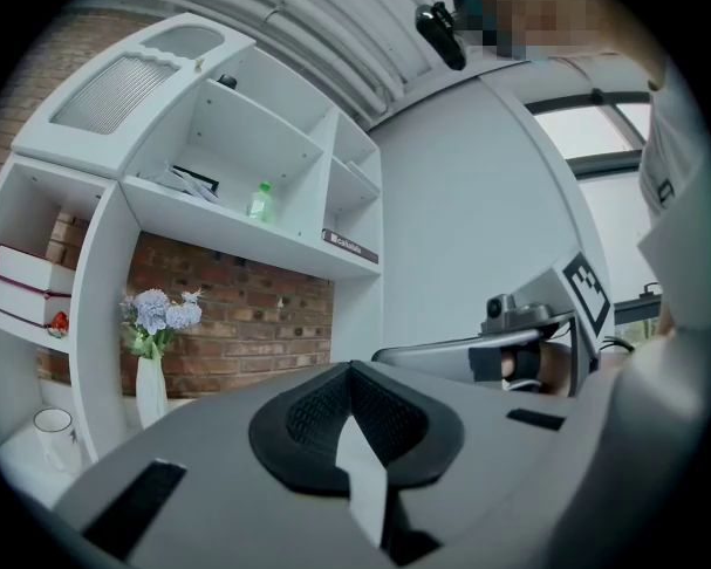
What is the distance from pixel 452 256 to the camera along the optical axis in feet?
2.54

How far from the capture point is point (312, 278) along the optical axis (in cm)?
75.9

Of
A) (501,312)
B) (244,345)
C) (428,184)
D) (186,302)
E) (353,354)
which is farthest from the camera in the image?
(428,184)

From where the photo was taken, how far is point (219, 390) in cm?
43.2

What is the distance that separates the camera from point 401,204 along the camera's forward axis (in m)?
1.00

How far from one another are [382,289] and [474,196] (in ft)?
2.25

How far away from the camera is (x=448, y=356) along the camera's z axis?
0.299ft

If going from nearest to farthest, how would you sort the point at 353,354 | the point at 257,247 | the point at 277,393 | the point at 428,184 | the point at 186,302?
the point at 277,393 < the point at 186,302 < the point at 257,247 < the point at 353,354 < the point at 428,184

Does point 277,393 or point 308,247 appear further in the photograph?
point 308,247

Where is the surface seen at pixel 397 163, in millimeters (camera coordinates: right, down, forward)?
(300, -841, 1061)

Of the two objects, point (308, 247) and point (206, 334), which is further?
point (206, 334)

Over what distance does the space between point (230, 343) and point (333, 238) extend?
0.47 meters

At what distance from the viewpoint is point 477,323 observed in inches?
26.13

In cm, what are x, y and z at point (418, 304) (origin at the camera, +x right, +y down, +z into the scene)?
(31.3, 10.3, 84.7)

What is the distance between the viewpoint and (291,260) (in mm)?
501

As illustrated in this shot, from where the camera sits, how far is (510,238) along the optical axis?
61.7 centimetres

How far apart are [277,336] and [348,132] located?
91.4cm

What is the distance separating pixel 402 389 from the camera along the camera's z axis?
7.4 centimetres

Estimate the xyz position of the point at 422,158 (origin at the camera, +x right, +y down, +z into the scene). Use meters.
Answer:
(0.435, -0.802, 0.943)

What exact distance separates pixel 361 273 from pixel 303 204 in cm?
30.0

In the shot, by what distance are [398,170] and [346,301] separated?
96.7cm

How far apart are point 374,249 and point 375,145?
1.847 ft

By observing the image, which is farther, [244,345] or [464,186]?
[464,186]
